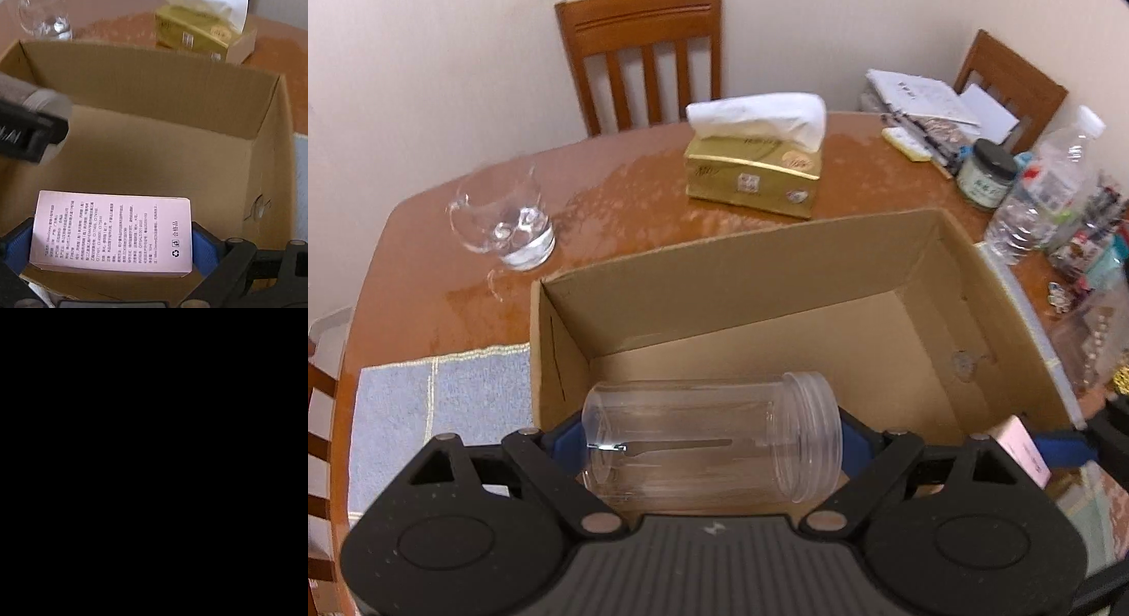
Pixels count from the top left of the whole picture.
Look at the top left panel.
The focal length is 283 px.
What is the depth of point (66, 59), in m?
0.30
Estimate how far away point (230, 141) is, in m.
0.31
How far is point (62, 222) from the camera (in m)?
0.12
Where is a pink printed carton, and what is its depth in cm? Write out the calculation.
Pixel: (111, 233)
Endpoints: (32, 229), (192, 238)
Size in pixels = sqrt((192 - 32)^2 + (238 - 229)^2) = 160 px
Physical size ≈ 7.0 cm
Depth = focal length * physical size / size in pixels = 283 * 7.0 / 160 = 12.4 cm
